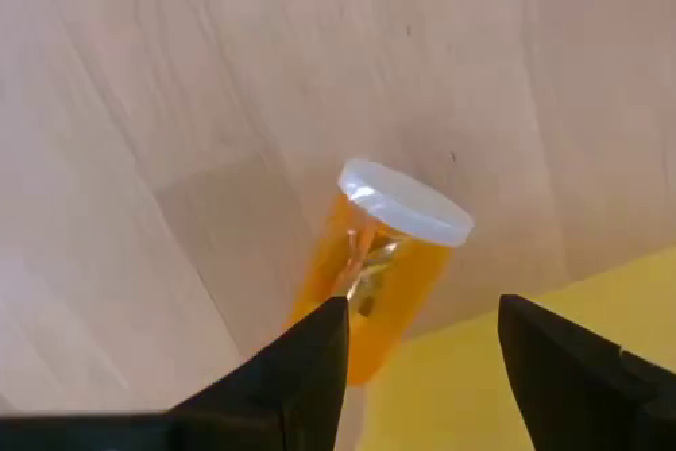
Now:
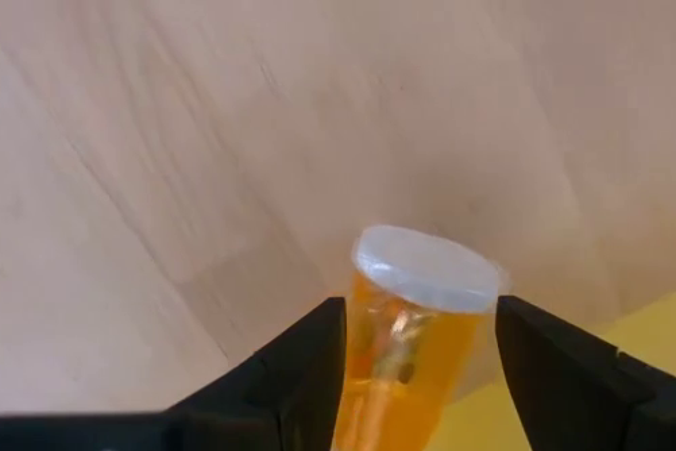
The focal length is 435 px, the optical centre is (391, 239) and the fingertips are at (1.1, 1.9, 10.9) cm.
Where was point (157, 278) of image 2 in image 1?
[136, 180]
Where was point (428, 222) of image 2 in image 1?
[408, 165]
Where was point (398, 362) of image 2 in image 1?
[362, 295]
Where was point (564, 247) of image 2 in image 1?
[528, 212]
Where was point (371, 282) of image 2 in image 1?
[352, 203]
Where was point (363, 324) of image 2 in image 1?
[339, 246]
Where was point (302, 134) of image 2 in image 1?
[304, 61]
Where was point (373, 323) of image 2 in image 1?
[349, 245]
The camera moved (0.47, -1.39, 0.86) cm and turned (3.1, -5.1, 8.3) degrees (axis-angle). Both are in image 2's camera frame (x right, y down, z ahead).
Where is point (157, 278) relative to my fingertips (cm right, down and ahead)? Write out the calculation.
In image 1: (136, 180)
Lens distortion: small
Without the rotation = (136, 180) rotated by (-3.1, 5.1, -8.3) degrees = (182, 239)
Shift in y = 239 - 278 = -39 px
Pixels from centre = 239 - 239 = 0 px
Depth = (focal length * move down - pixels from centre * move ahead) / shift = (435 * (-1.39) - 0 * 0.86) / (-39) = (-604.65 - 0) / (-39) = -604.65 / (-39) = 15.5 cm
Right of the camera = (x - centre x) * depth / focal length = (157 - 391) * 15.5 / 435 = -8.3 cm
Down from the camera = (y - centre y) * depth / focal length = (278 - 239) * 15.5 / 435 = 1.4 cm
Offset = (right, down, depth) - fingertips = (-8.3, 1.4, 15.5) - (1.1, 1.9, 10.9) = (-9.4, -0.5, 4.6) cm
Between the fingers? no
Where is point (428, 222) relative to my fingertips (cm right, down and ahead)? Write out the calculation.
In image 1: (408, 165)
Lens distortion: small
Without the rotation = (408, 165) rotated by (-3.1, 5.1, -8.3) degrees = (437, 184)
Shift in y = 184 - 222 = -38 px
Pixels from centre = 184 - 239 = -55 px
Depth = (focal length * move down - pixels from centre * move ahead) / shift = (435 * (-1.39) - (-55) * 0.86) / (-38) = (-604.65 - (-47.3)) / (-38) = -557.35 / (-38) = 14.7 cm
Right of the camera = (x - centre x) * depth / focal length = (428 - 391) * 14.7 / 435 = 1.3 cm
Down from the camera = (y - centre y) * depth / focal length = (222 - 239) * 14.7 / 435 = -0.6 cm
Offset = (right, down, depth) - fingertips = (1.3, -0.6, 14.7) - (1.1, 1.9, 10.9) = (0.2, -2.5, 3.8) cm
Between the fingers? no
